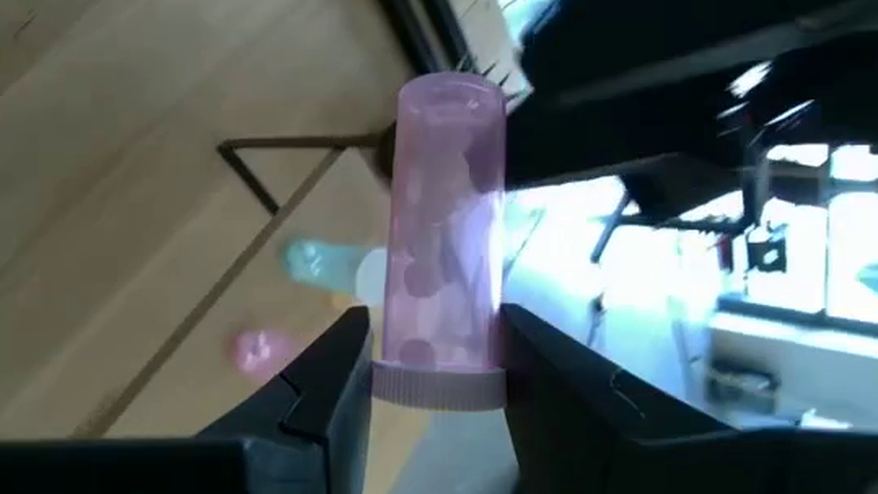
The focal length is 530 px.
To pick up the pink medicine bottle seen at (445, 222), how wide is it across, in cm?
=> 2.5 centimetres.
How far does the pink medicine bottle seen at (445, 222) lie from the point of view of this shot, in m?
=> 0.116 metres.
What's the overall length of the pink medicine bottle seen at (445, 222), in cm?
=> 7.6 centimetres.
